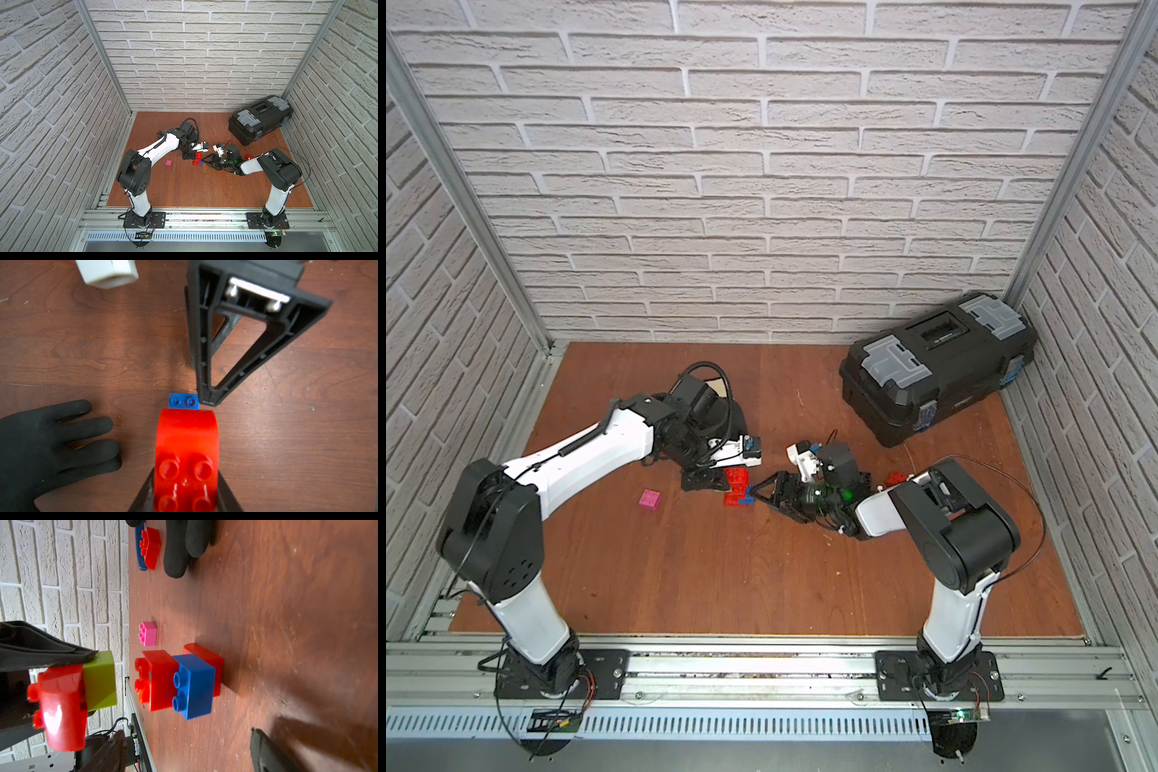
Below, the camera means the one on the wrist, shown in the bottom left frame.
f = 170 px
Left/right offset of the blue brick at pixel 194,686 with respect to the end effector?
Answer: That's 0.2 cm right.
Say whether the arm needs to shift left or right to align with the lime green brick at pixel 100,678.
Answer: Easy: left.
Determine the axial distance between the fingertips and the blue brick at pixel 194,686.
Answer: Around 1.9 cm to go.
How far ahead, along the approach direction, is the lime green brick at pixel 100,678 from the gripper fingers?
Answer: Roughly 3.2 cm.
